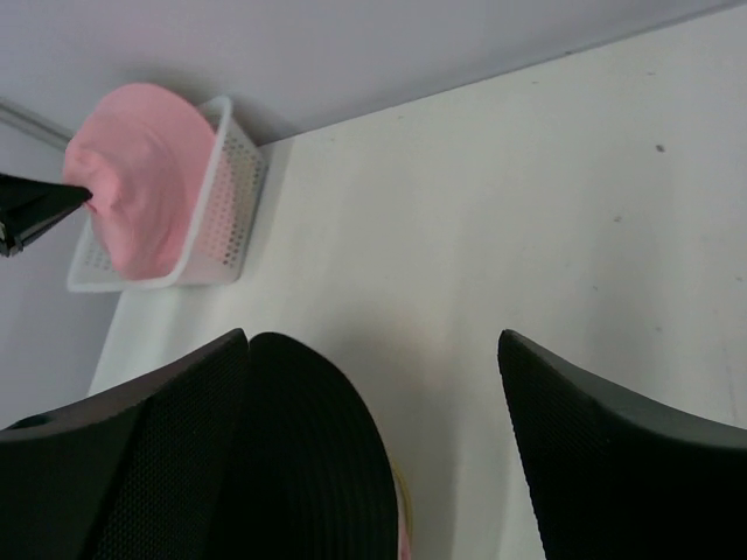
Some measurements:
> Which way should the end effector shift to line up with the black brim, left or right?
left
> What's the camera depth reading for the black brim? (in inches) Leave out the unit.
10.4
